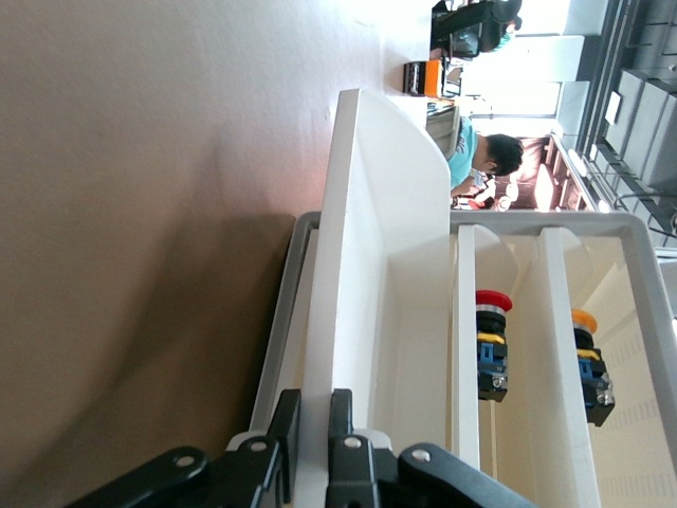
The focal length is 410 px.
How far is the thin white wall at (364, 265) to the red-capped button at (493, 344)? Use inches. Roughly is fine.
4in
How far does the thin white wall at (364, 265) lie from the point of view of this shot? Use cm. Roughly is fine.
29cm
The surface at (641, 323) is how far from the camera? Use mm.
288mm
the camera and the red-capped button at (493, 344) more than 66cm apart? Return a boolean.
false
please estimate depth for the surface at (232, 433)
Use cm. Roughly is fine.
29cm
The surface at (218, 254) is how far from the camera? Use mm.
258mm
